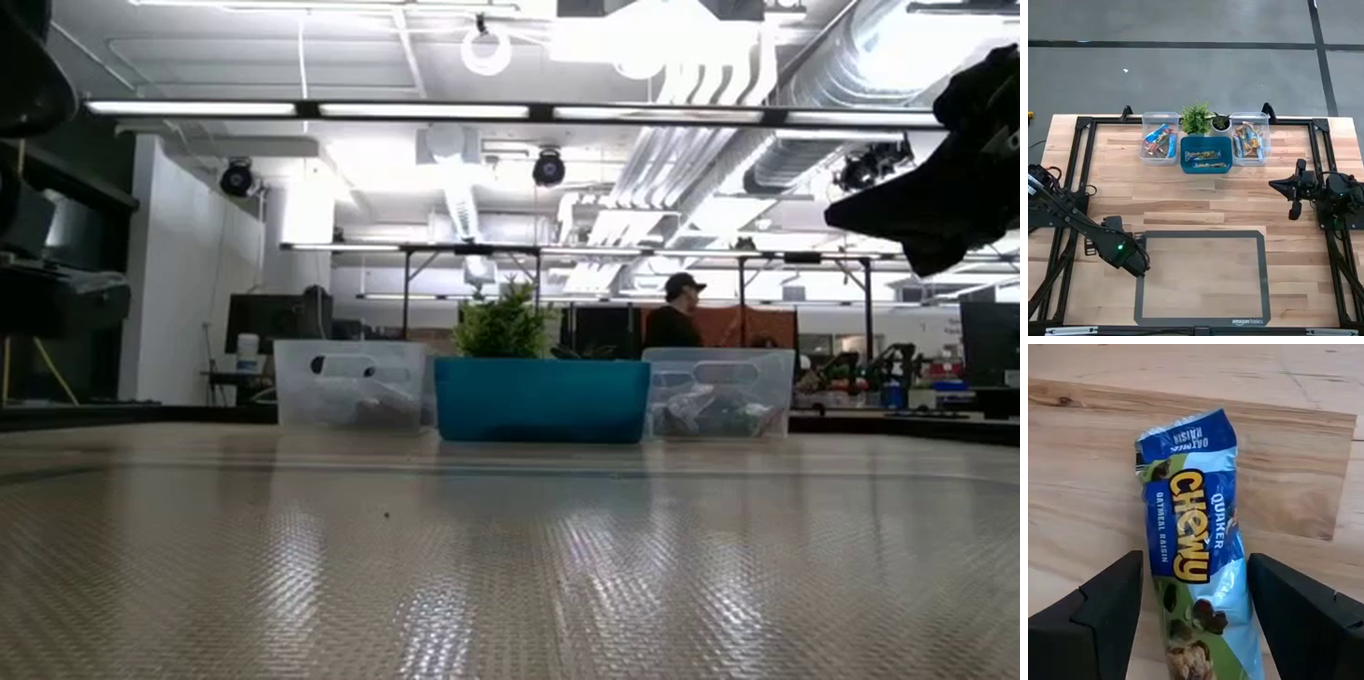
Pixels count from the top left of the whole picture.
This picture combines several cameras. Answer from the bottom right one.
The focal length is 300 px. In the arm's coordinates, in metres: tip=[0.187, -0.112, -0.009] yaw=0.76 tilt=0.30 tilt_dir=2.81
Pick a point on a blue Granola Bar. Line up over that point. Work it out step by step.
Blue Granola Bar: pixel (1195, 546)
Where the gripper would land: (1203, 568)
Gap right in the picture ~ -0.002 m
Gap up in the picture ~ 0.011 m
Picture right, in the arm's axes = (cos(yaw), sin(yaw)) = (cos(0.76), sin(0.76)) = (0.725, 0.689)
Picture up, in the arm's axes = (-sin(yaw), cos(yaw)) = (-0.689, 0.725)
Move = gap right * picture right + gap up * picture up = -0.002 * (0.725, 0.689) + 0.011 * (-0.689, 0.725) = (-0.009, 0.007) m
Target = tip + move = (0.187, -0.112) + (-0.009, 0.007) = (0.178, -0.105) m
Length of the move = sqrt((-0.009)**2 + 0.007**2) = 0.011 m
Lined up before the move (within 0.02 m)? 0.011 < 0.02, so yes
